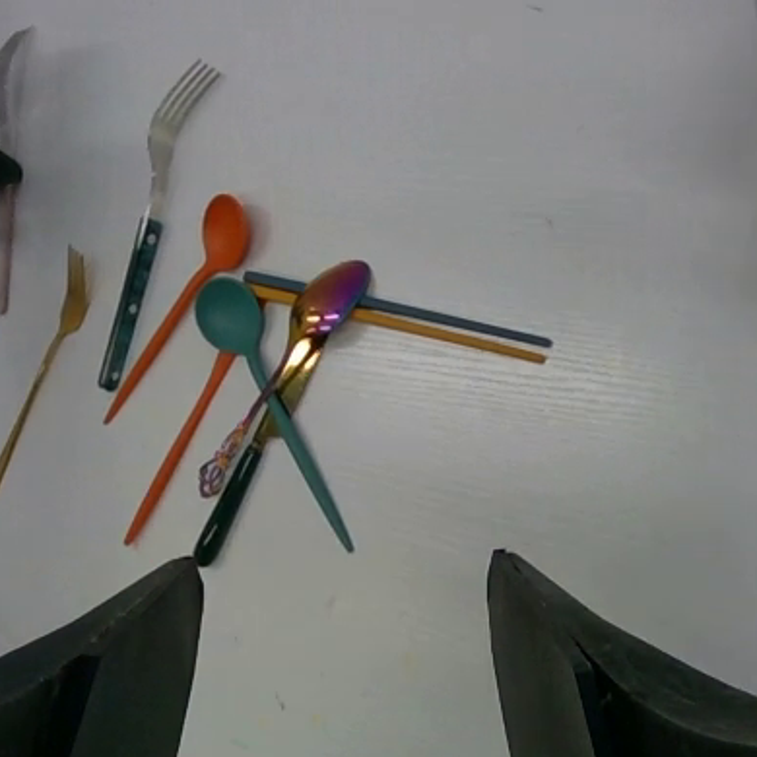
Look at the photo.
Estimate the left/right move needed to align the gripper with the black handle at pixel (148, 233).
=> 0.134 m to the left
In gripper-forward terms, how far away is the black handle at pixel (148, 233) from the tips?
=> roughly 0.347 m
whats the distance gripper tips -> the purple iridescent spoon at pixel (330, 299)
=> roughly 0.282 m
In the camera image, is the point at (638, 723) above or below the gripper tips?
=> below
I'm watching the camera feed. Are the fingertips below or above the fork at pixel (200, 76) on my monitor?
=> below
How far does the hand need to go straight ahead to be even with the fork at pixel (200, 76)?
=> roughly 0.412 m
